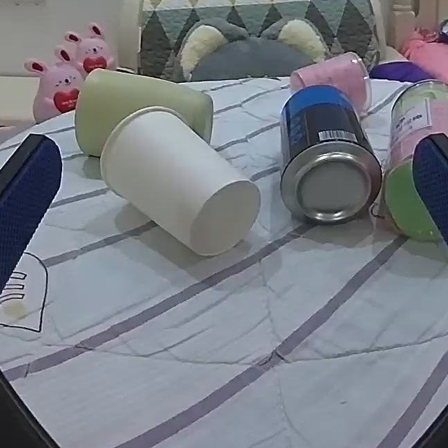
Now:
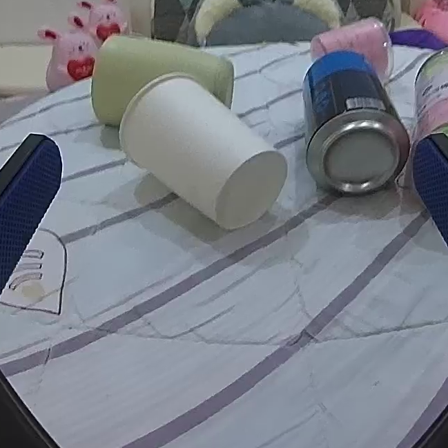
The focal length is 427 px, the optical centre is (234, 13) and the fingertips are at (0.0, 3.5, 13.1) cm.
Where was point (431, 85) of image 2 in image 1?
[404, 117]
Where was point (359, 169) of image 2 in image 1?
[332, 199]
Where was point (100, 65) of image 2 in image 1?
[84, 98]
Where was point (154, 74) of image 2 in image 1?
[134, 107]
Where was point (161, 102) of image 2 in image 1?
[141, 134]
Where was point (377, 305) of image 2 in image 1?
[346, 329]
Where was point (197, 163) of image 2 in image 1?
[173, 192]
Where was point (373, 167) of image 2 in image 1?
[346, 197]
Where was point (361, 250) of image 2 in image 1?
[333, 277]
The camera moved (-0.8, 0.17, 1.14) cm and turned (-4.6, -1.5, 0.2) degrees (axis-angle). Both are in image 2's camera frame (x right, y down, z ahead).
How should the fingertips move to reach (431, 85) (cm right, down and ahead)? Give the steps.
In image 1: (404, 117)
Lens distortion: too large to triangulate
Depth ≈ 26.7 cm
Right of the camera ≈ 13.4 cm
Down from the camera ≈ 4.9 cm
Offset = (right, down, depth) − fingertips = (13.4, 4.9, 26.7) − (0.0, 3.5, 13.1) = (13.4, 1.4, 13.6) cm
Is that point where the fingertips would close? no
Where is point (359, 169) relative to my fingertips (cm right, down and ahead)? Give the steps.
In image 1: (332, 199)
Lens distortion: too large to triangulate
Depth ≈ 23.8 cm
Right of the camera ≈ 7.6 cm
Down from the camera ≈ 9.4 cm
Offset = (right, down, depth) − fingertips = (7.6, 9.4, 23.8) − (0.0, 3.5, 13.1) = (7.6, 5.9, 10.7) cm
Is that point where the fingertips would close? no
